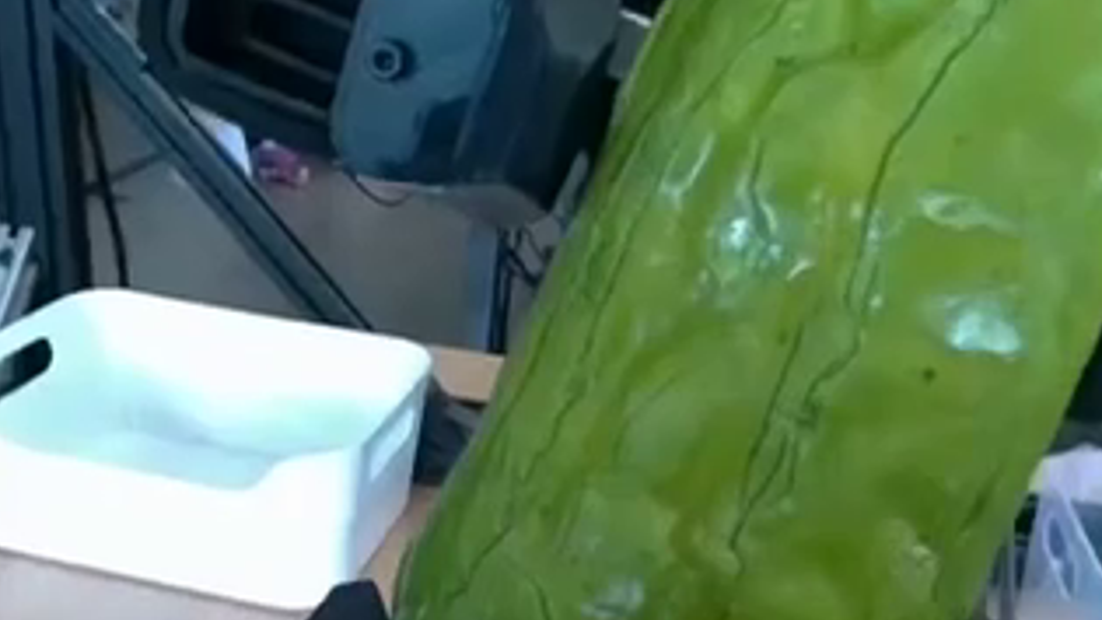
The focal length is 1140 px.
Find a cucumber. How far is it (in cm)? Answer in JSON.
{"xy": [694, 576], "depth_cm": 8.5}
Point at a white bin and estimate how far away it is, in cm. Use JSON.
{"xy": [236, 516], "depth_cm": 48.8}
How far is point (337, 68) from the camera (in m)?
0.17
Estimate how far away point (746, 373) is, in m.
0.09
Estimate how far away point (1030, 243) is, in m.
0.08
